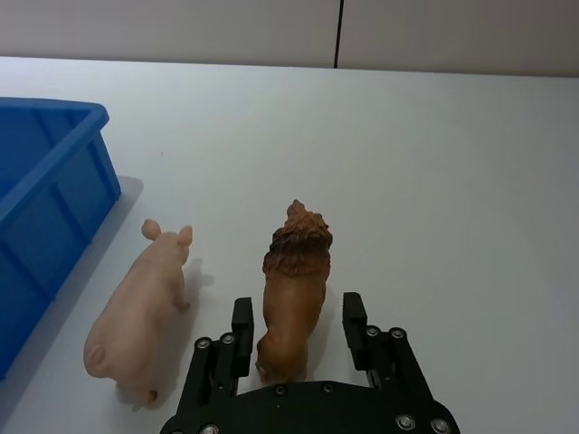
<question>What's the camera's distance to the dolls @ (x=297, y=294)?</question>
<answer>I'd estimate 6.3in.</answer>
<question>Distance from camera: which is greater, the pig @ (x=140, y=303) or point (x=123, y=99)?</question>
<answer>Point (x=123, y=99) lies farther out.</answer>
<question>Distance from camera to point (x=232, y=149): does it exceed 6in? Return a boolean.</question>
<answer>true</answer>
